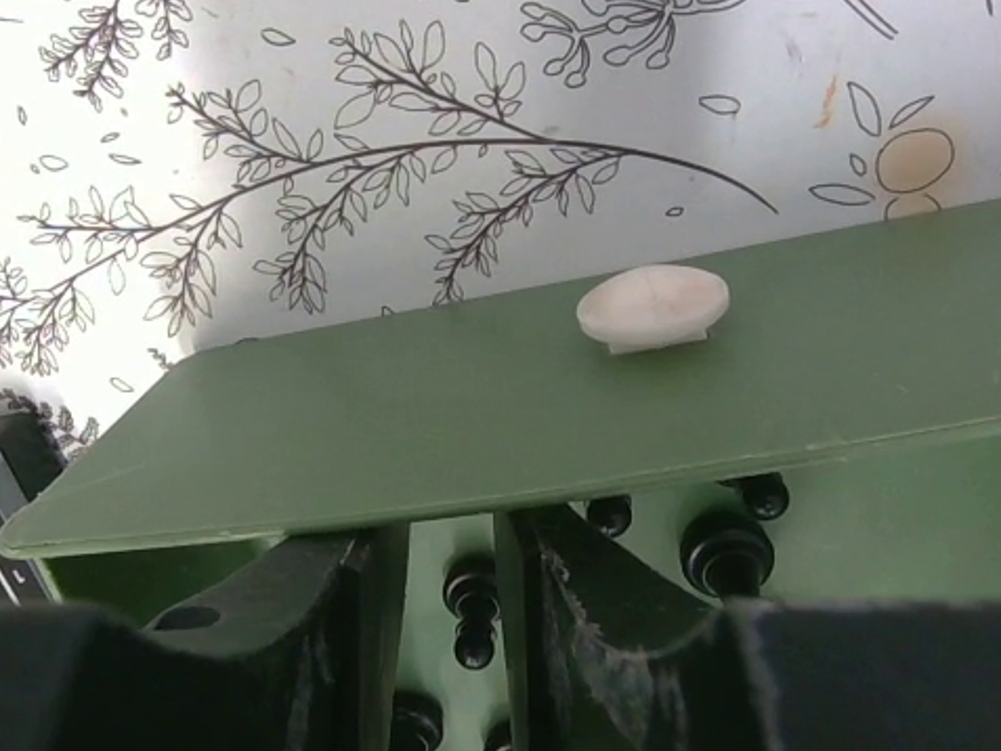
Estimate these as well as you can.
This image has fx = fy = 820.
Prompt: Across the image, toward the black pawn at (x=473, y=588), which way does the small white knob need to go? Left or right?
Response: Left.

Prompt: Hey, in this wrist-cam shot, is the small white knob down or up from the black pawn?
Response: Up.

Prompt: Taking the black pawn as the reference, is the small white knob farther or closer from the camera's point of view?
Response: Closer.

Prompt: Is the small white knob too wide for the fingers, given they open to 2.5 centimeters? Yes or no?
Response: No.

